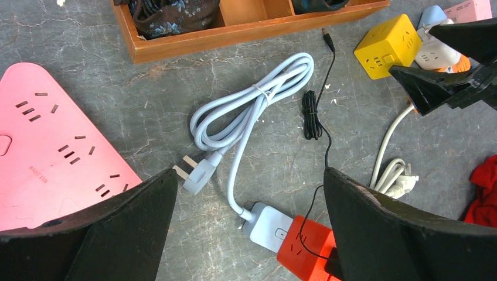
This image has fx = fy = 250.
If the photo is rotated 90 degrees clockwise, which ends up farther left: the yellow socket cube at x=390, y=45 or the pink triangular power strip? the pink triangular power strip
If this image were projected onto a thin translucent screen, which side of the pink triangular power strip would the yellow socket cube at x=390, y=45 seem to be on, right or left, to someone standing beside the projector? right
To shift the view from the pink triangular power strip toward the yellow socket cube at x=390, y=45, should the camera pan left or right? right
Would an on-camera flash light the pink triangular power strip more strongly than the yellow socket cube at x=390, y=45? yes
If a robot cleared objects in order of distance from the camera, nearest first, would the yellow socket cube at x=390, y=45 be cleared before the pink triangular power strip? no
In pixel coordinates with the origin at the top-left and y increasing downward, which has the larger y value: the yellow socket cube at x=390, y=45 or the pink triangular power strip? the pink triangular power strip
